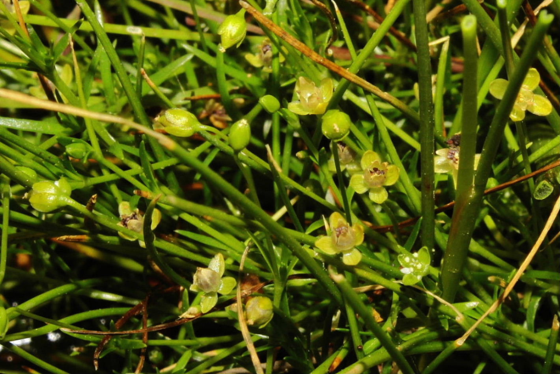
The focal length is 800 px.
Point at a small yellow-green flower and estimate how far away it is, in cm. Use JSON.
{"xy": [524, 96], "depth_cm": 5.8}
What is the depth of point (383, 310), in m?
0.067
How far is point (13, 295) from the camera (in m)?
0.076
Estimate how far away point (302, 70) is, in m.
0.066
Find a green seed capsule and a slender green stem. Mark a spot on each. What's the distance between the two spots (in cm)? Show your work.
Green seed capsule: pixel (180, 122), depth: about 5.7 cm
Slender green stem: pixel (486, 162), depth: about 5.0 cm
Offset in the image plane: about 2.0 cm
Depth offset = 5.7 - 5.0 = 0.7 cm
Distance = sqrt(offset in the image plane^2 + depth offset^2) = sqrt(2.0^2 + 0.7^2) = 2.1 cm
